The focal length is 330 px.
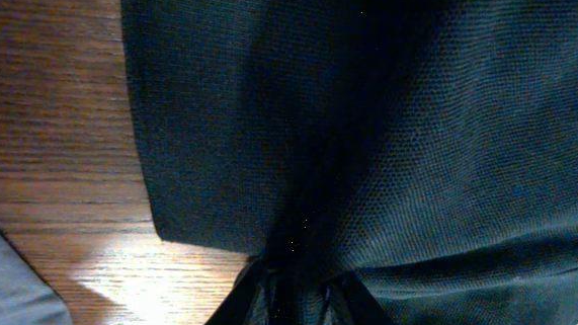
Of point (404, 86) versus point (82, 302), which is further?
point (82, 302)

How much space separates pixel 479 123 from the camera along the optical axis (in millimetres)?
95

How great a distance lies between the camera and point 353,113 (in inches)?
3.73

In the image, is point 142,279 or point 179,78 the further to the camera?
point 142,279

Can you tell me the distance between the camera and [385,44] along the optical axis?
8.7cm

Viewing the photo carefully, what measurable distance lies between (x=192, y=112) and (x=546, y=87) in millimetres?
105

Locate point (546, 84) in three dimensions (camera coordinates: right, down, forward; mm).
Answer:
(77, -23, 94)

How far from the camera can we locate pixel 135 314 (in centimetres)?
12.6

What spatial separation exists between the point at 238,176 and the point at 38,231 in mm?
68

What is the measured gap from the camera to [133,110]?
93 millimetres

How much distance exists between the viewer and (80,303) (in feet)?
0.401

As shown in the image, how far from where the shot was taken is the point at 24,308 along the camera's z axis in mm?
110

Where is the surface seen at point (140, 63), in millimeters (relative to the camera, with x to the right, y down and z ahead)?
(-39, -26, 88)

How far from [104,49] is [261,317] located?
80 millimetres

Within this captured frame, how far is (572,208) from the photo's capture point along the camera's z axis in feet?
0.358

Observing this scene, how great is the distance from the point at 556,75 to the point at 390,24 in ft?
0.180

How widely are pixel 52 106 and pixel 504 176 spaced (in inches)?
5.42

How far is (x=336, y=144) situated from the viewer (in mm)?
98

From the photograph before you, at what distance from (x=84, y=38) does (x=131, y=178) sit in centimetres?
4.1

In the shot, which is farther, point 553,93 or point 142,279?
point 142,279

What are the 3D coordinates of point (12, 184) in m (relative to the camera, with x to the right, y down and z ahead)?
(-0.082, 0.007, 0.101)
